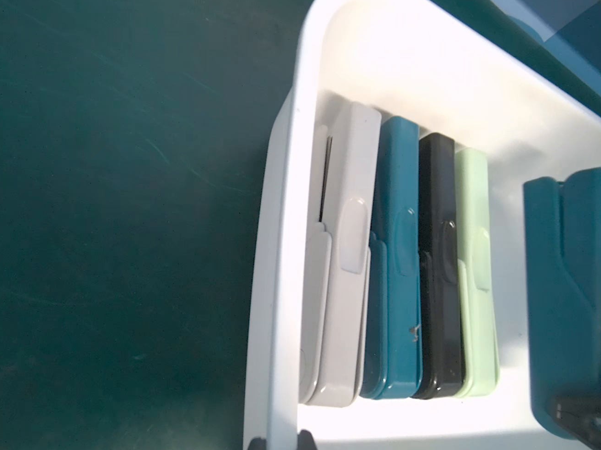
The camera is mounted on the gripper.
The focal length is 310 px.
is point (x=544, y=413) more distant from the lens than point (x=393, y=328)
Format: JSON

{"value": true}

is point (x=447, y=301) more distant from the lens than point (x=41, y=189)
Format: JSON

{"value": true}

I'm wondering how far point (x=41, y=189) is from point (x=240, y=261). In mm, please. No need to be exact. Format: JSON

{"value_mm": 90}

Camera distance of point (x=455, y=339)? In mm, please. No need to be exact. Format: JSON

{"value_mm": 158}

